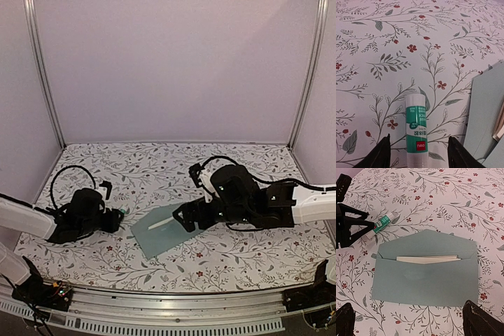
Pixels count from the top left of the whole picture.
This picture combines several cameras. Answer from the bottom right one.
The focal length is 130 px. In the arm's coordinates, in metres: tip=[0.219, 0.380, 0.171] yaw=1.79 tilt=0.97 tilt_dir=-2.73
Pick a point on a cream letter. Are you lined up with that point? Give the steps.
Cream letter: at (429, 259)
Going straight down, the gripper lands at: (431, 308)
Gap right in the picture ≈ 0.005 m
Gap up in the picture ≈ 0.093 m
Picture right, in the arm's axes = (cos(yaw), sin(yaw)) = (cos(1.79), sin(1.79)) = (-0.217, 0.976)
Picture up, in the arm's axes = (-sin(yaw), cos(yaw)) = (-0.976, -0.217)
Move = gap right * picture right + gap up * picture up = 0.005 * (-0.217, 0.976) + 0.093 * (-0.976, -0.217) = (-0.092, -0.015) m
New position = tip + move = (0.219, 0.380) + (-0.092, -0.015) = (0.127, 0.365) m
Distance to move = sqrt((-0.092)^2 + (-0.015)^2) = 0.093 m
Lined up (within 0.02 m)? 0.093 >= 0.02, so no
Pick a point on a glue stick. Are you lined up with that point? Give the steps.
Glue stick: at (383, 221)
Going straight down, the gripper lands at: (431, 308)
Gap right in the picture ≈ -0.102 m
Gap up in the picture ≈ 0.214 m
Picture right, in the arm's axes = (cos(yaw), sin(yaw)) = (cos(1.79), sin(1.79)) = (-0.217, 0.976)
Picture up, in the arm's axes = (-sin(yaw), cos(yaw)) = (-0.976, -0.217)
Move = gap right * picture right + gap up * picture up = -0.102 * (-0.217, 0.976) + 0.214 * (-0.976, -0.217) = (-0.187, -0.146) m
New position = tip + move = (0.219, 0.380) + (-0.187, -0.146) = (0.032, 0.234) m
Distance to move = sqrt((-0.187)^2 + (-0.146)^2) = 0.237 m
Lined up (within 0.02 m)? 0.237 >= 0.02, so no
